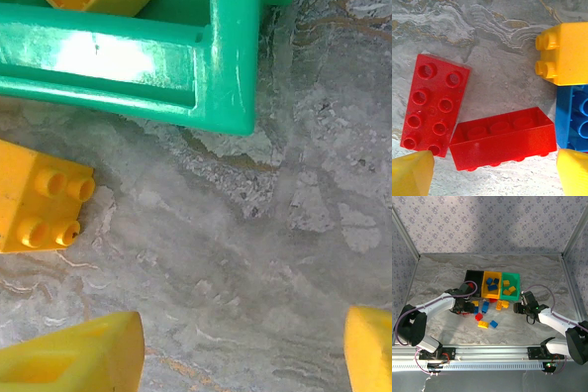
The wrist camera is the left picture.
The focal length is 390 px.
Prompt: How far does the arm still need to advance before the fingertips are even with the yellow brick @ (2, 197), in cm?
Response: 3.2 cm along the approach axis.

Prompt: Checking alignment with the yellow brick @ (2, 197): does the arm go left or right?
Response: Confirmed: left.

